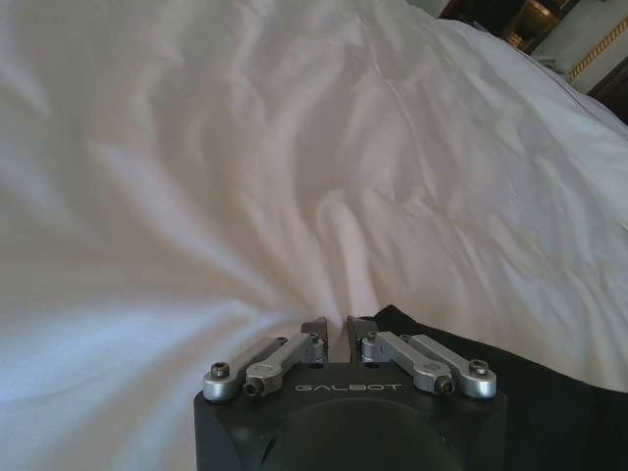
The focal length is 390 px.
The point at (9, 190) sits 16.5cm from the camera.
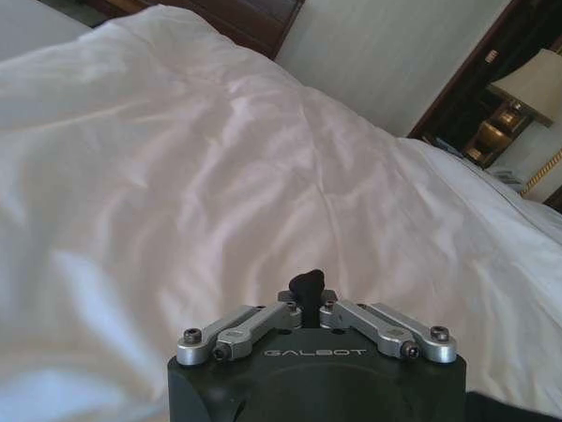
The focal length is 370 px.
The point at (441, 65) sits 330.9cm from the camera.
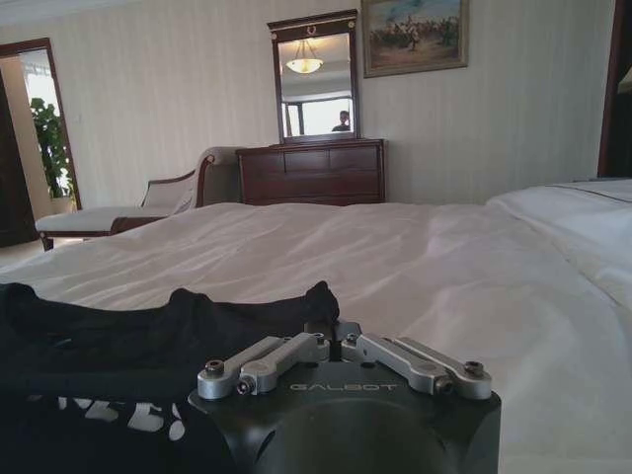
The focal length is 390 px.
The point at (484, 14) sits 283.5cm from the camera.
